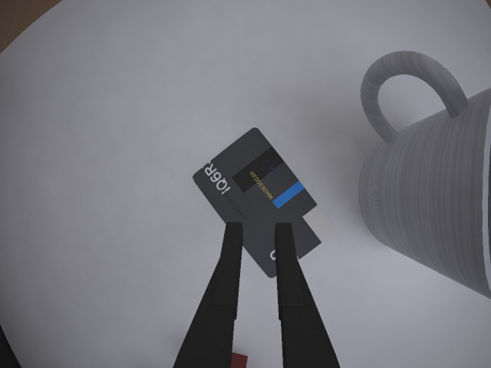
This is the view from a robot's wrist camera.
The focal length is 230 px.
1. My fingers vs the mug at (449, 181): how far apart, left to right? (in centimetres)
6.1cm to the right, approximately.
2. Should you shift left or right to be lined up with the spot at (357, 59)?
Right, that's it.
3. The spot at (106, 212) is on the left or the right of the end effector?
Left, I think.
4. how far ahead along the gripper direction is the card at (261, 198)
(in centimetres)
That'd be 3.9cm.
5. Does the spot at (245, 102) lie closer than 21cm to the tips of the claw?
Yes
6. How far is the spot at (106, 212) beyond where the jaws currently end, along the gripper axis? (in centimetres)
Approximately 3.7cm.
